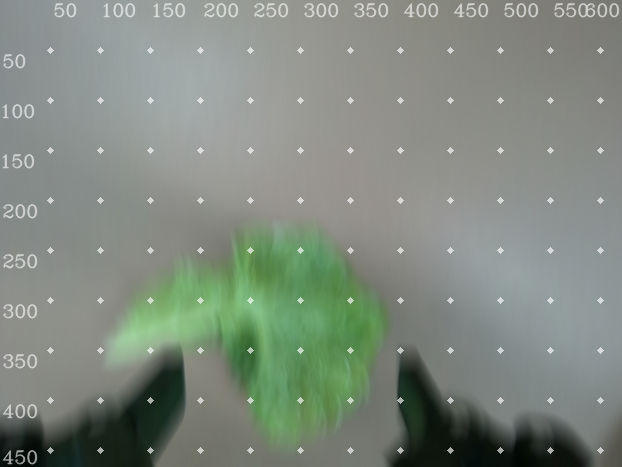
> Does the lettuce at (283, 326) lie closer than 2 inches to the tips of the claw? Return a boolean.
False
